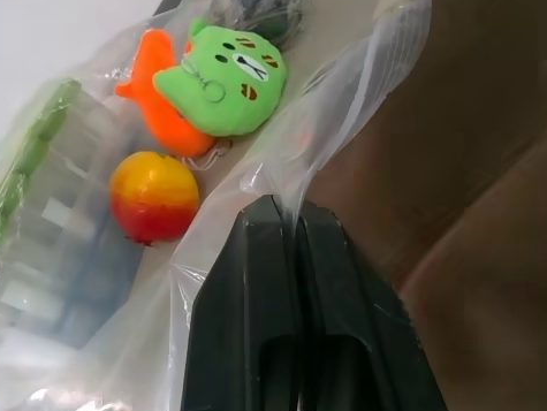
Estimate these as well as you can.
| camera proximity the spot at (146, 98) vs the spot at (278, 211) | the spot at (278, 211) |
| range to the spot at (108, 274) | 14.2 inches |
| the spot at (109, 299) camera depth | 14.1 inches |
| the spot at (128, 106) camera range | 14.9 inches |
| dist the spot at (128, 106) to the spot at (278, 211) | 12.9 inches |
| sensor-to-spot at (71, 190) distance | 13.7 inches |
